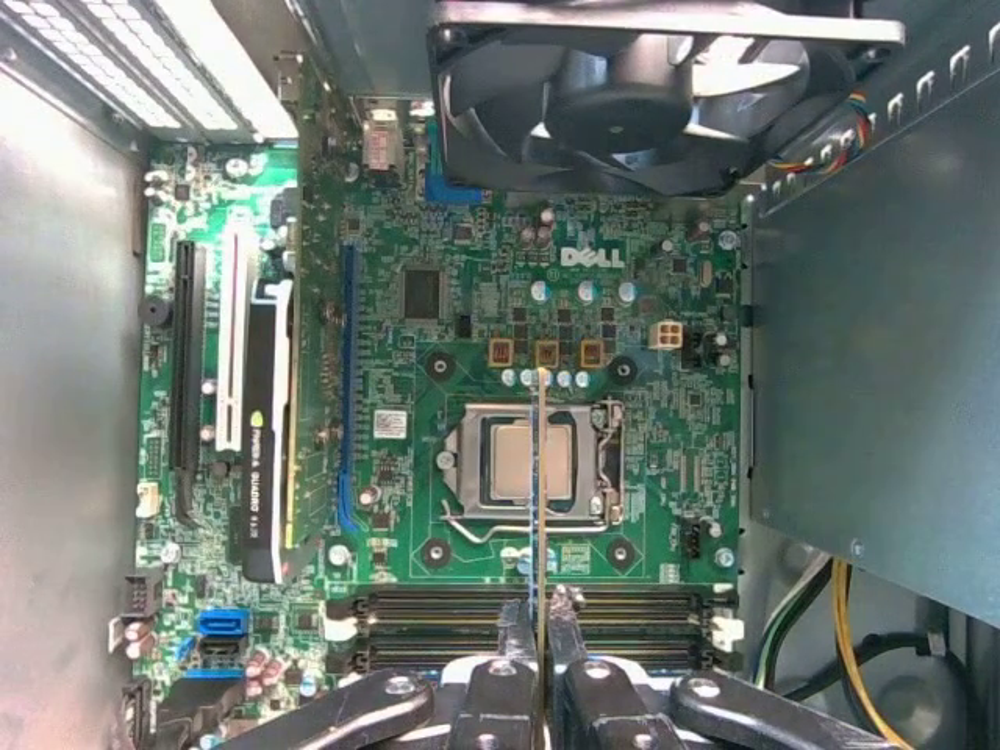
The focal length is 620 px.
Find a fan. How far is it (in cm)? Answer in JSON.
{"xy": [574, 108], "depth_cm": 15.0}
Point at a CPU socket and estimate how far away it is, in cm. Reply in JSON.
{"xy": [491, 446], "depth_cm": 24.8}
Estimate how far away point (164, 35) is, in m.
0.175
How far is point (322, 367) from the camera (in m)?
0.207
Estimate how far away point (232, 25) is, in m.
0.171
